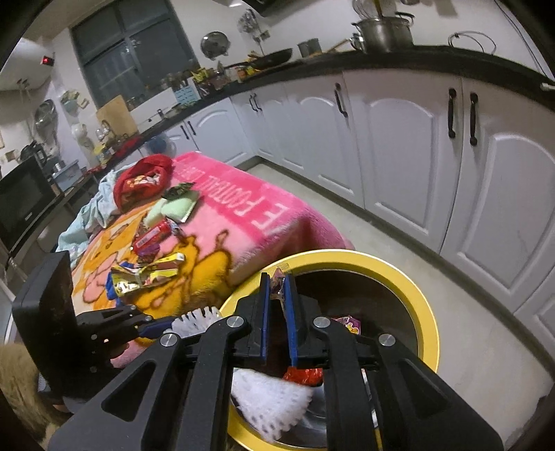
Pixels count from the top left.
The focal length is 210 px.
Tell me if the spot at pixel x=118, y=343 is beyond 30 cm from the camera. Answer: No
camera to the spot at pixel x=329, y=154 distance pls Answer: The spot at pixel x=329, y=154 sits about 89.7 cm away.
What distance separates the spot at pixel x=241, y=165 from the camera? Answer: Roughly 178.7 cm.
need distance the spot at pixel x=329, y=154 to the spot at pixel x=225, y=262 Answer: Approximately 79.1 cm.
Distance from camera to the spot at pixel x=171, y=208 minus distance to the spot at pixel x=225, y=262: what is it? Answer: Depth difference is 10.6 cm.
